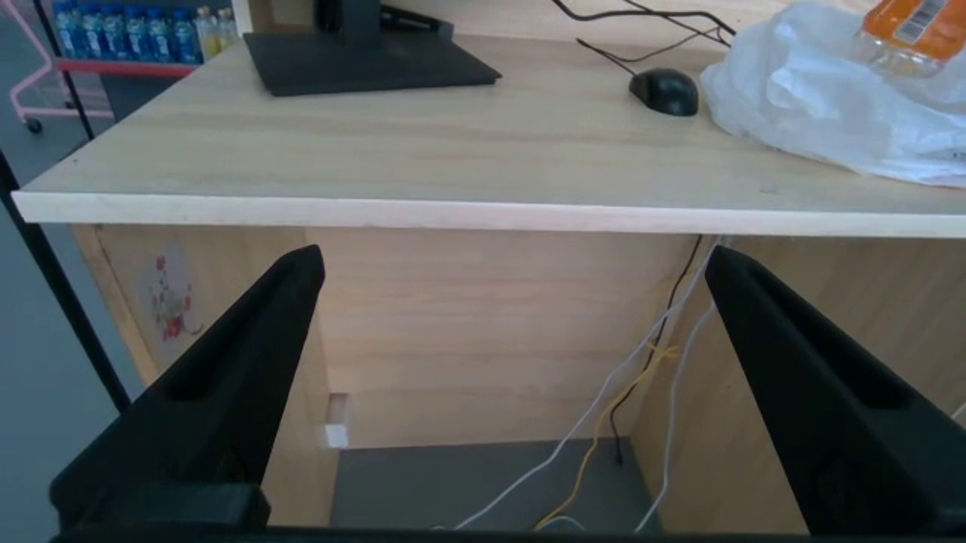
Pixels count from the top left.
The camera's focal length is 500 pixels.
To wedge a folded napkin into the gap between the black mouse at (661, 85) and the bottle at (910, 36), which side of the black mouse at (661, 85) should it go against, from the camera's view: left or right? Right
Which way in the image should the black mouse at (661, 85) be dragged so it ends up nearer the bottle at (910, 36), right or left? Right
A person stands in front of the camera, facing it. Which of their hands, left or right, is farther from the bag at (796, 97)? Right
